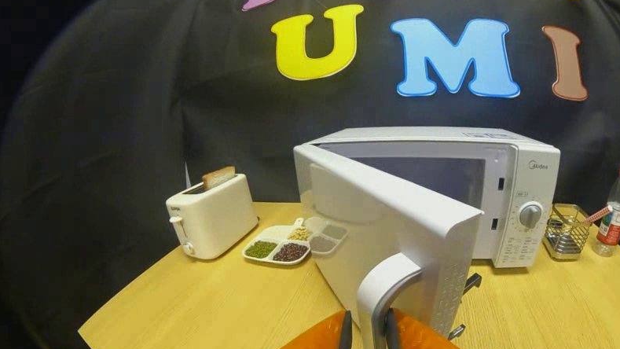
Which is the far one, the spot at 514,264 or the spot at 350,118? spot at 350,118
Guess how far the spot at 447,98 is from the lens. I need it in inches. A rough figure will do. 23
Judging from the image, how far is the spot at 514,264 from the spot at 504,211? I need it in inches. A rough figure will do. 5
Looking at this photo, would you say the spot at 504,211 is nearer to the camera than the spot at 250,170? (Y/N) Y.
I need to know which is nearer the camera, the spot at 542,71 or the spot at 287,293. spot at 287,293
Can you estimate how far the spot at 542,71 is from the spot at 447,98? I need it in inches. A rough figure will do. 12
